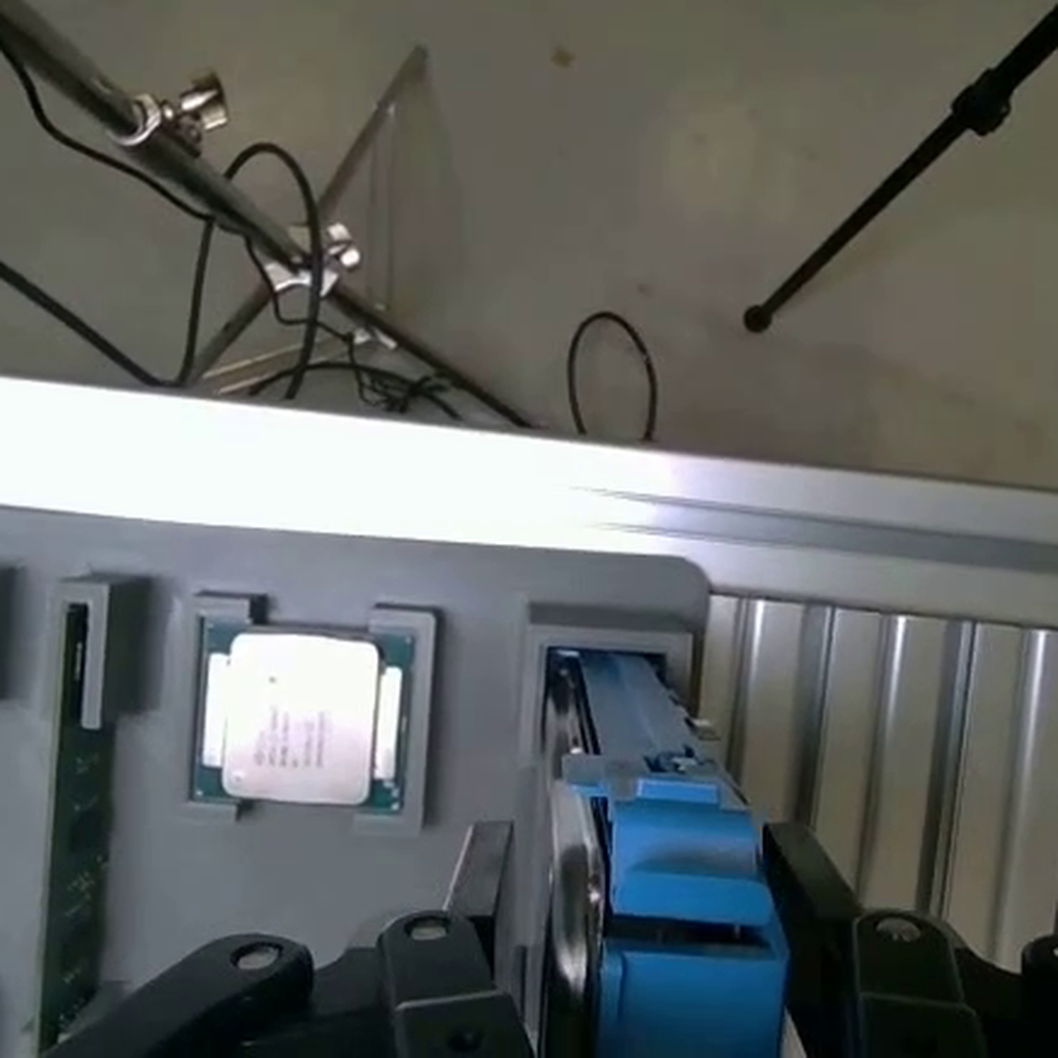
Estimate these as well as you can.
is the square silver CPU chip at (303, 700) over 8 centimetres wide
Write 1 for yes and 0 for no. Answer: 0
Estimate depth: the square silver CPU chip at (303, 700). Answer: About 23.9 centimetres
